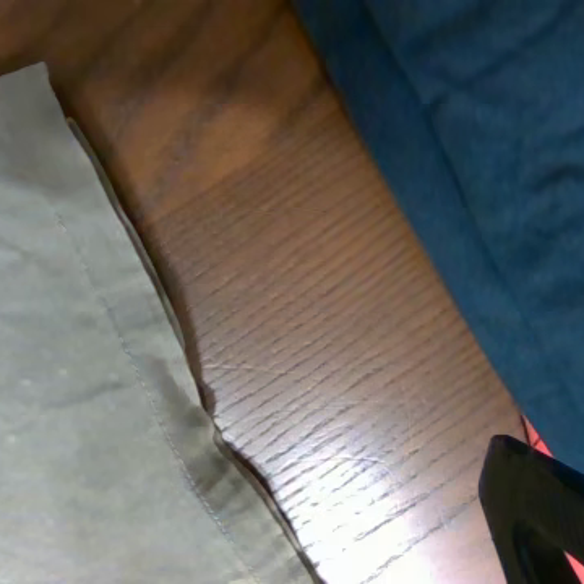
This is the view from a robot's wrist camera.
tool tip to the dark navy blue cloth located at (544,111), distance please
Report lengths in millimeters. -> About 149 millimeters.
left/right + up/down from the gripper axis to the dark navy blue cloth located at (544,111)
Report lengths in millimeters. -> Right by 100 millimeters, then up by 55 millimeters.
